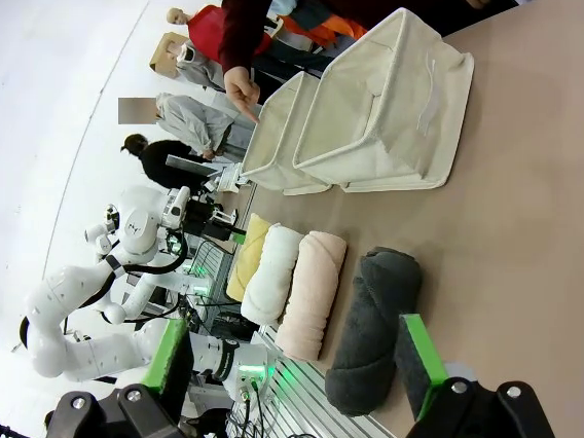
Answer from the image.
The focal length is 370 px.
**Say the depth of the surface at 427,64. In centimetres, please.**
That's 45.1 centimetres.

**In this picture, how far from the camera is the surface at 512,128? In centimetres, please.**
Around 37.8 centimetres.

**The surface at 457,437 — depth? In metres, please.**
It's 0.085 metres away.

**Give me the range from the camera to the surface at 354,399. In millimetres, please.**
407 millimetres or so.

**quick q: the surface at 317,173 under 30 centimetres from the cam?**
no

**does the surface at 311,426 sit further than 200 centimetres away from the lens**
no

